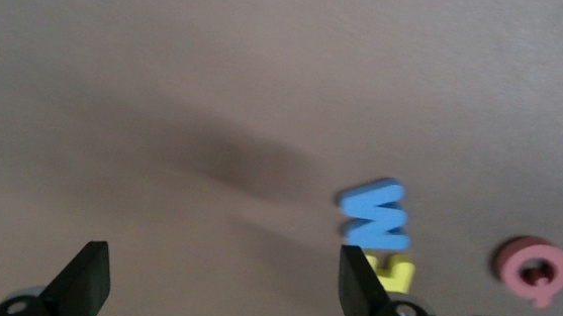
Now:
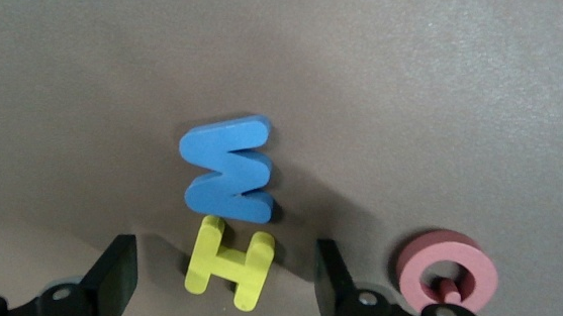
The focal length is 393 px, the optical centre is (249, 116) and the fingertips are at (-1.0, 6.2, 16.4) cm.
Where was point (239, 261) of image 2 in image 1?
[386, 276]
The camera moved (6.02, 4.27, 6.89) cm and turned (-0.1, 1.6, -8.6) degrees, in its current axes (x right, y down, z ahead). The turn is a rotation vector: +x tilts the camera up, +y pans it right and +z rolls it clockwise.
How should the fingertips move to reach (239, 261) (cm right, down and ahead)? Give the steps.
Same point in image 1: (386, 276)
Lens distortion: small
With the camera's turn undone = (386, 276) rotated by (0.1, -1.6, 8.6) degrees = (349, 292)
Disparity in x = 349 − 239 = 110 px
Pixels from centre = 349 − 249 = 100 px
Depth = (focal length × move right − pixels from centre × move ahead) ÷ disparity = (393 × 6.02 − 100 × 6.89) ÷ 110 = (2365.86 − 689) ÷ 110 = 1676.86 ÷ 110 = 15.2 cm
Right of the camera = (x − centre x) × depth ÷ focal length = (239 − 249) × 15.2 ÷ 393 = -0.4 cm
Down from the camera = (y − centre y) × depth ÷ focal length = (261 − 116) × 15.2 ÷ 393 = 5.6 cm
From the fingertips = (right, down, depth) − fingertips = (-0.4, 5.6, 15.2) − (-1.0, 6.2, 16.4) = (0.6, -0.6, -1.2) cm
Between the fingers? yes
